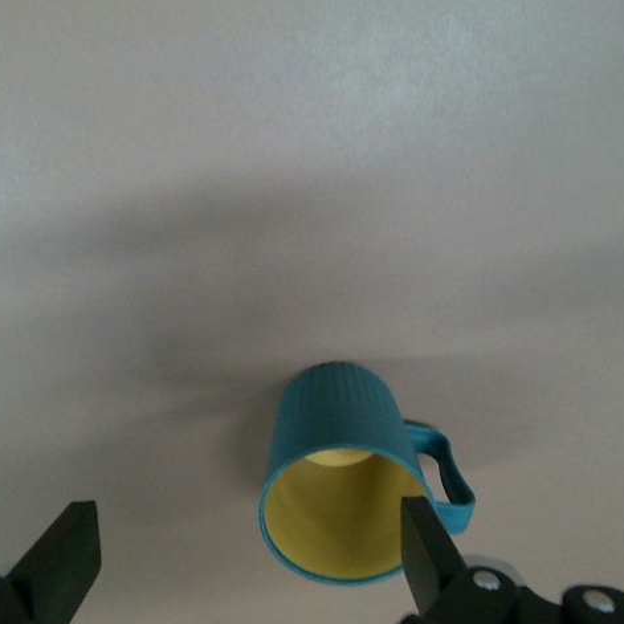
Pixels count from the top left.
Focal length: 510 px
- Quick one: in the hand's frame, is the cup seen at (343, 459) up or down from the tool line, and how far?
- 5.4 cm down.
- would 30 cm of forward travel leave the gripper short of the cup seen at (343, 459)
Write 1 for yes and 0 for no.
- 0
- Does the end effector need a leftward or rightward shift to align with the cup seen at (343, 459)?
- Right.
